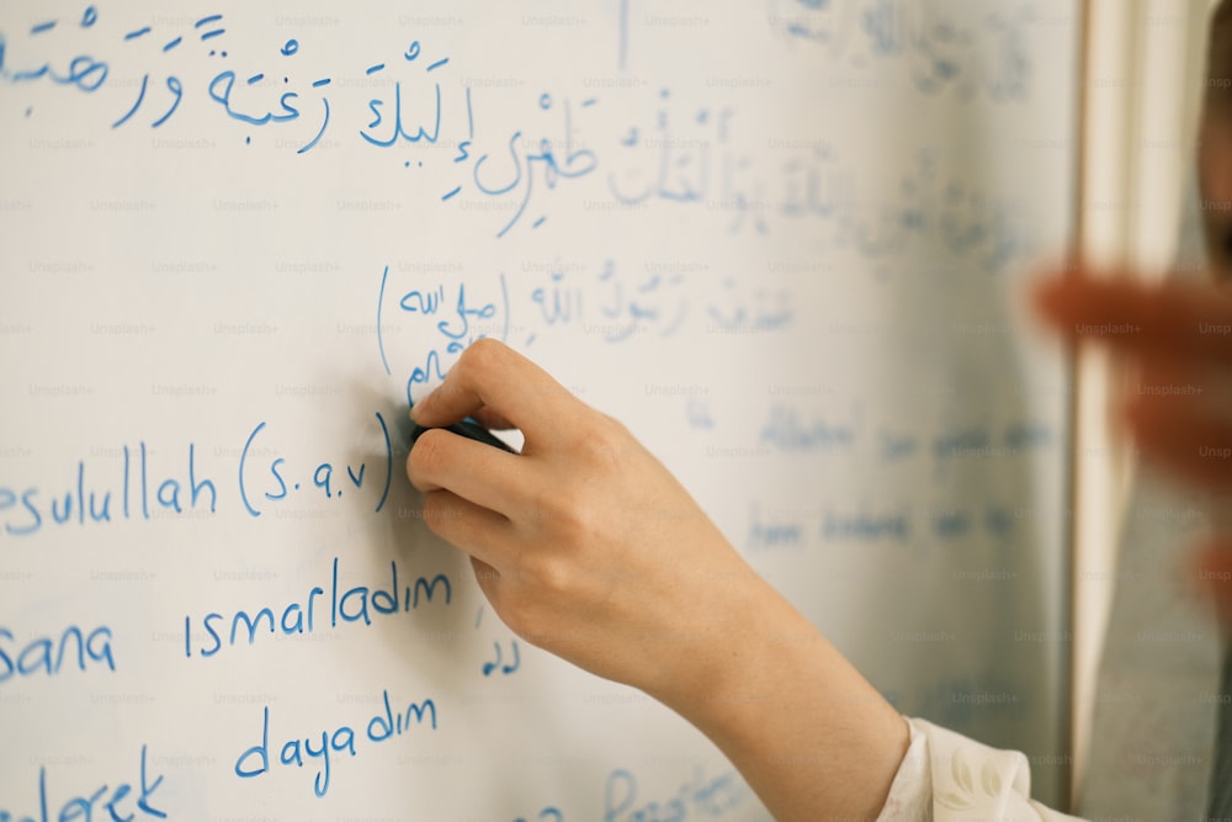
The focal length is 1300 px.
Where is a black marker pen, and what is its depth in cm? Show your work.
Position in the image: (467, 433)
Edge pixels: (412, 428), (516, 451)
Span in the image = sqrt((516 - 412)^2 + (451 - 428)^2) = 107 px
True span: about 3.6 cm
Distance from the camera = focal length * true span / span in the image = 1300 * 3.6 / 107 = 43.7 cm
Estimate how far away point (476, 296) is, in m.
0.45
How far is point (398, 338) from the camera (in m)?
0.44
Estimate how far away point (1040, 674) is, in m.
0.59
